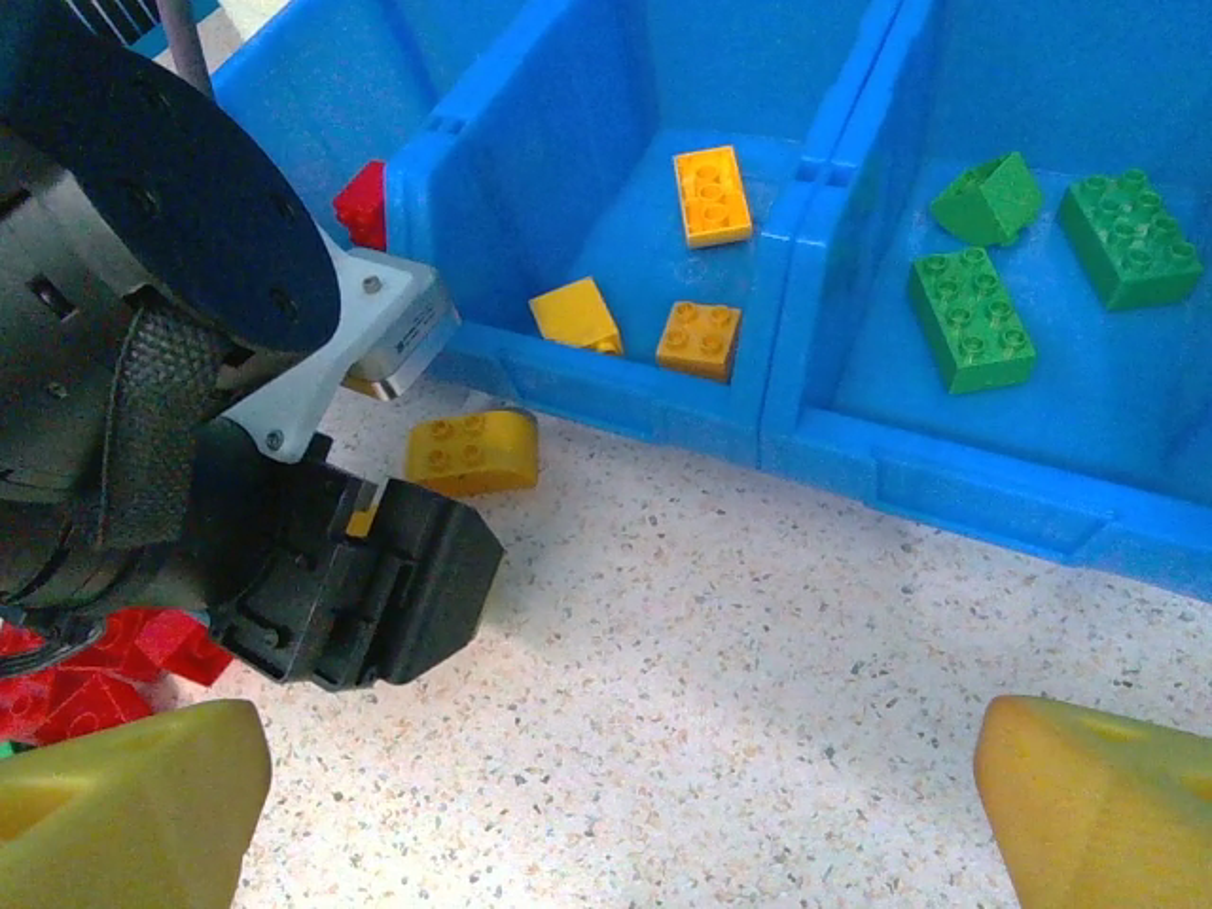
- If the arm on the image's right takes whichever of the two is further right, which does it take, the yellow brick at (481, 453) or the green lego at (981, 349)?
(A) the yellow brick
(B) the green lego
- B
- After the wrist spins the camera half a turn around its viewing axis, where would the green lego at (981, 349) be relative to the yellow brick at (481, 453): right or left?
(A) left
(B) right
- A
